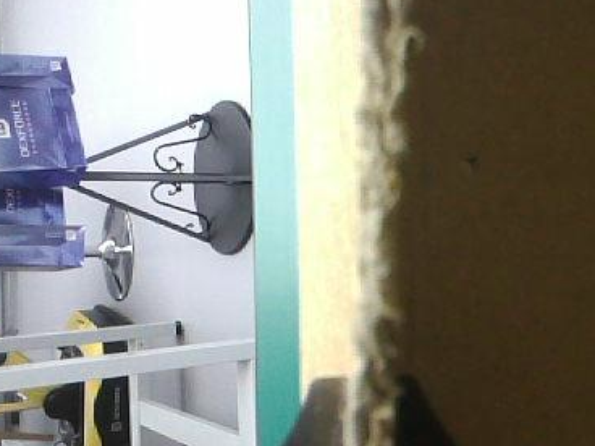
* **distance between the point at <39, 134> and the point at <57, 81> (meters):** 0.165
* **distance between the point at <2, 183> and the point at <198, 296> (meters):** 0.854
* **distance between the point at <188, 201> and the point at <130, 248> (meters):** 0.727
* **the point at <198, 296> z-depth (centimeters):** 294.0
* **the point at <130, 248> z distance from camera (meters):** 3.506
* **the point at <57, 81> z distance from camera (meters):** 2.386
